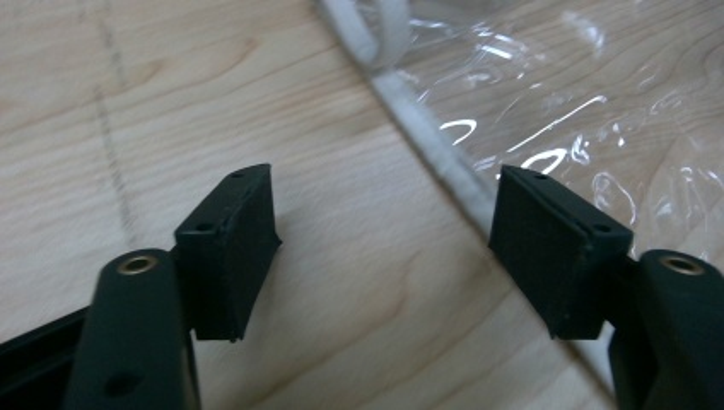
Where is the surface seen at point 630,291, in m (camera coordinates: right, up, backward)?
(0.048, -0.015, -0.066)

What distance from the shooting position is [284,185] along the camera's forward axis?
0.375ft

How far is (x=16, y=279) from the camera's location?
0.096 metres

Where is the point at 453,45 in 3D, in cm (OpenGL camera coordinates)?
(3.6, 6.4, -14.8)

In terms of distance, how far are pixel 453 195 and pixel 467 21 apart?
0.084 metres

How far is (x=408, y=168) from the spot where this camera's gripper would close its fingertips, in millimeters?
19

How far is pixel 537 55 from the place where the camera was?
0.492 feet

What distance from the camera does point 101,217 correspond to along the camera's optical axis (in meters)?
0.105

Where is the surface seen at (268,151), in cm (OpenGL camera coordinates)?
(-3.0, 1.7, -11.9)

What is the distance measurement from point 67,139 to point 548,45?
0.590ft

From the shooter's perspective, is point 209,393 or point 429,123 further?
point 429,123

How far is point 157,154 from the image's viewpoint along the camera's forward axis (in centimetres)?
11.4

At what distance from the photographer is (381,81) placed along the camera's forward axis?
0.447ft

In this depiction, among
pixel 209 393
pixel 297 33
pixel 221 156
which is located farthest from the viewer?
pixel 297 33

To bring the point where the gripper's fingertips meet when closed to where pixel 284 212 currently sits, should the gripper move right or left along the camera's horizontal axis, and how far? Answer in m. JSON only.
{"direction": "left", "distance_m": 0.028}

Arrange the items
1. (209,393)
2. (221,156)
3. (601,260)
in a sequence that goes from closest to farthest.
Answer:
(601,260), (209,393), (221,156)

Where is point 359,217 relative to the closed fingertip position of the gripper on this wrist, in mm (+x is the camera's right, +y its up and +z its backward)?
(-6, -8, -4)

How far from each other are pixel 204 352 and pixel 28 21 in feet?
0.447

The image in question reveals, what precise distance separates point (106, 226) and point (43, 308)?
0.080 ft

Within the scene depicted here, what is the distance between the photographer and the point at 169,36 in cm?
13.6

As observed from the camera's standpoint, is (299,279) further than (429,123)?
No

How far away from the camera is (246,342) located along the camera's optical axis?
9.4 cm

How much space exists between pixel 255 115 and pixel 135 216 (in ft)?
0.157

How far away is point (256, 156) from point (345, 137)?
0.097ft

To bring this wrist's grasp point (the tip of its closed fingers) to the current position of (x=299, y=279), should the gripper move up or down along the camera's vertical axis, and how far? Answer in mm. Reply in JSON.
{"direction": "down", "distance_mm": 25}

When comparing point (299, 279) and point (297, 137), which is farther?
point (297, 137)

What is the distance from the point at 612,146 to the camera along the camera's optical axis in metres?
0.134
